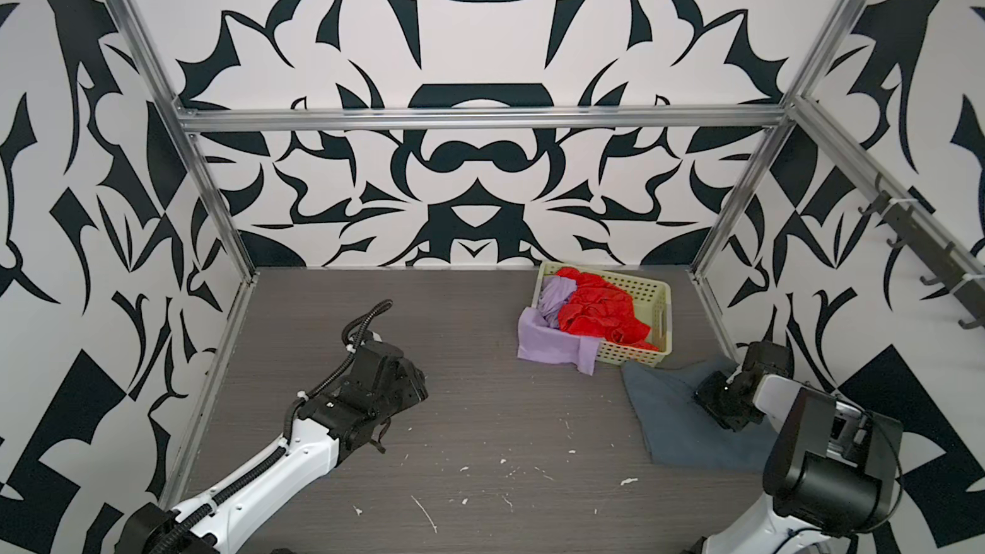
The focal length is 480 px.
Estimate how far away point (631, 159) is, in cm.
104.6
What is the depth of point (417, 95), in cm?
93.0
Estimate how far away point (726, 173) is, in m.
1.058
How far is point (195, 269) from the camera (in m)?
1.056
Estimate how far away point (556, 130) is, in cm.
99.6
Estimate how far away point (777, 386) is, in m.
0.665
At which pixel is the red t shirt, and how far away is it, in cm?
(600, 308), 102.4 cm
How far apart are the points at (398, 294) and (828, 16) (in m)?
1.016
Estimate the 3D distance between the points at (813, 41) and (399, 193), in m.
0.841
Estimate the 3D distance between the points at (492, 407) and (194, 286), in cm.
70.2
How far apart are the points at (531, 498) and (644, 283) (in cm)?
56.7
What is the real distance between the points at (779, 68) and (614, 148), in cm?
31.6
